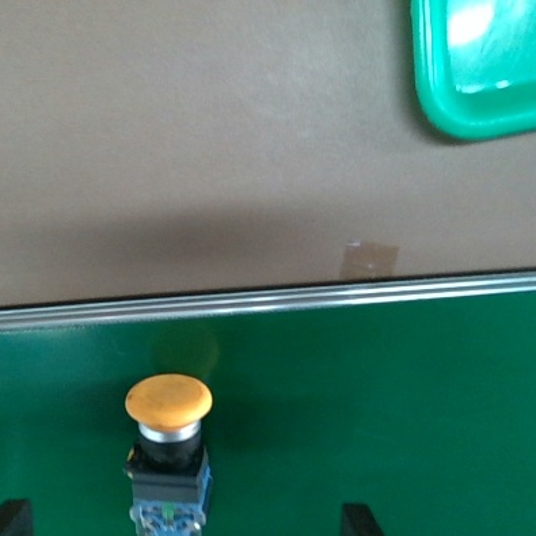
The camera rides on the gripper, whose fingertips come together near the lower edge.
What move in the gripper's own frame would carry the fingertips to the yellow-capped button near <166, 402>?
16 mm to the left, then 16 mm up, then 80 mm forward.
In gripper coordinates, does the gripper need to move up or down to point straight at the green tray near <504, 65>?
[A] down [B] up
[B]
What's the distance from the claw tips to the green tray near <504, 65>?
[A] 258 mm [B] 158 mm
[A]
